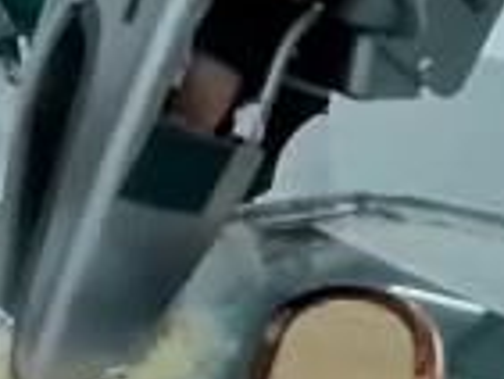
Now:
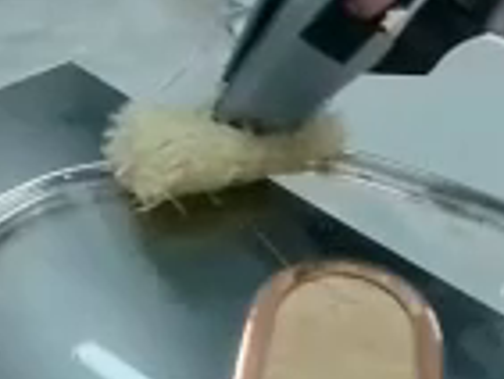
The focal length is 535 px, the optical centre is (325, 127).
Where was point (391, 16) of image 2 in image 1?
moved
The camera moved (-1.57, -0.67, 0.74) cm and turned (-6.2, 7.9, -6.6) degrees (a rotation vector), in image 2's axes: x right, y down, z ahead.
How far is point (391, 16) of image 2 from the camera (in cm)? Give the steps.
In image 1: it moved, so can't triangulate
Depth ≈ 17.1 cm
